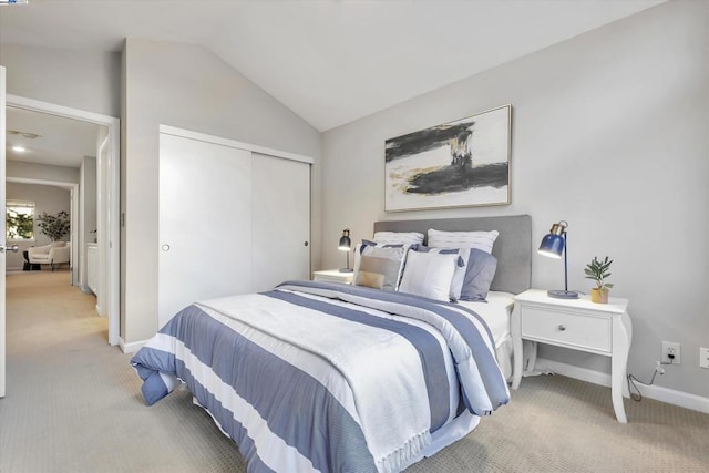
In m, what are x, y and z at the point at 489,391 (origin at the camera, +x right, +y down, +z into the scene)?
(0.61, 0.70, 1.53)

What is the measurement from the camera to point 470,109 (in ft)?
9.70

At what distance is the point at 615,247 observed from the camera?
2.24 meters

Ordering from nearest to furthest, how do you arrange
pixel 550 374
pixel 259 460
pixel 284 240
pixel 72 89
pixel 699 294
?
pixel 259 460, pixel 699 294, pixel 550 374, pixel 72 89, pixel 284 240

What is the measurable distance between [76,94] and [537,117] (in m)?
3.86

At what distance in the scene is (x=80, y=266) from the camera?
20.4 feet

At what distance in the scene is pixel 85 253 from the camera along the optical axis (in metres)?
5.93

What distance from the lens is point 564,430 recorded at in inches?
70.0

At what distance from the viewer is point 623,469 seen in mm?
1479

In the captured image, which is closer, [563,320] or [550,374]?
[563,320]

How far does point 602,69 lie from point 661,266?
135 cm

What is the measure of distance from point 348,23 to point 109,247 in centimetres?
295

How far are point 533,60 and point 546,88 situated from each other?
0.83 feet

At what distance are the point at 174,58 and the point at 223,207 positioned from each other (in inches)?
58.1

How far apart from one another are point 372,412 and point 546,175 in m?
2.22

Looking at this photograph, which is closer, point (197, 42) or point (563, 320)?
point (563, 320)

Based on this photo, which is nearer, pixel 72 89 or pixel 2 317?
pixel 2 317

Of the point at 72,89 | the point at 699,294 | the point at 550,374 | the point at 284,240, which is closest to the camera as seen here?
the point at 699,294

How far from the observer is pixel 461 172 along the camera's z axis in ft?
9.80

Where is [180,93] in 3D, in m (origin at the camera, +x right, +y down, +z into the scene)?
(-1.68, -1.38, 3.24)

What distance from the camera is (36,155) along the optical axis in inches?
242

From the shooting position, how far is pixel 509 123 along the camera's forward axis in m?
2.69

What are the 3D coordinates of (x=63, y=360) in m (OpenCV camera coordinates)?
(-2.37, 1.01, 2.74)
